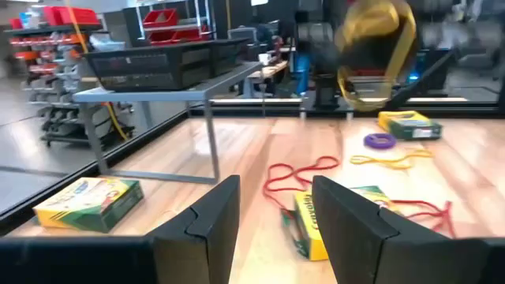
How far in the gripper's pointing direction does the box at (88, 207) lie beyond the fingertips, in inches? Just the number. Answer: 6.0
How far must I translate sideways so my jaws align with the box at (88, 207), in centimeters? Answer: left by 20.2
